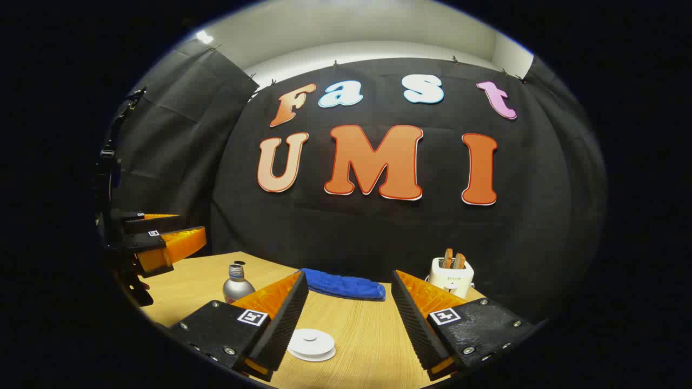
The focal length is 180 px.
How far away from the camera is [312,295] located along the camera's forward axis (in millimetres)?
475

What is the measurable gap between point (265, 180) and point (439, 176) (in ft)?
2.459

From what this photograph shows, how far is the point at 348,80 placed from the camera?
72.2 centimetres

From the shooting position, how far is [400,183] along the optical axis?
571 millimetres

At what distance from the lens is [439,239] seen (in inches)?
20.80

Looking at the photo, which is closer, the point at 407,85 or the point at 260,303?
the point at 260,303

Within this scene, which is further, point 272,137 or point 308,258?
point 272,137

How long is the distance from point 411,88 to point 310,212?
76.6cm

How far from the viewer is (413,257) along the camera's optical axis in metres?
0.562

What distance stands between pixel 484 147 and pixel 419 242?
46.4cm

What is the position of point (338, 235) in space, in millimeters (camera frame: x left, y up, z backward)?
(37, -158, -647)

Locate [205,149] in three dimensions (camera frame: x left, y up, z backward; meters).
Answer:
(0.850, 0.331, -0.722)

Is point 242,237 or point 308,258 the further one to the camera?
point 242,237

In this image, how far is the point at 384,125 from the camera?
60.4 cm

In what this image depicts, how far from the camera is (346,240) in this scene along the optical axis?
637mm

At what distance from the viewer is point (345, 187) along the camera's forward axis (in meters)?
0.642

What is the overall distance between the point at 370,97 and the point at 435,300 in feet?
2.709
